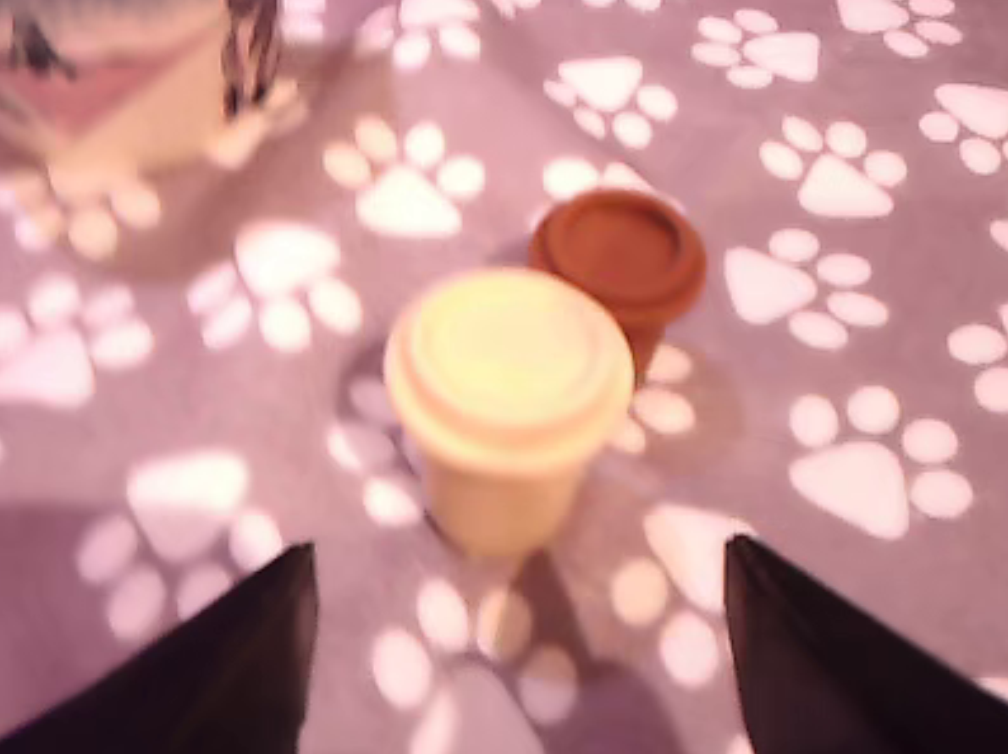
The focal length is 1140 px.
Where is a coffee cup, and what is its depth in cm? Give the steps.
Position in the image: (618, 242)
Edge pixels: (570, 201), (677, 317)
Apparent size = √((677 − 570)² + (317 − 201)²) = 158 px
Physical size ≈ 2.8 cm
Depth = focal length × physical size ÷ apparent size = 1140 × 2.8 ÷ 158 = 20.2 cm
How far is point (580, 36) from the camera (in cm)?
28.6
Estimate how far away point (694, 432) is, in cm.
20.8
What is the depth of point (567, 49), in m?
0.28
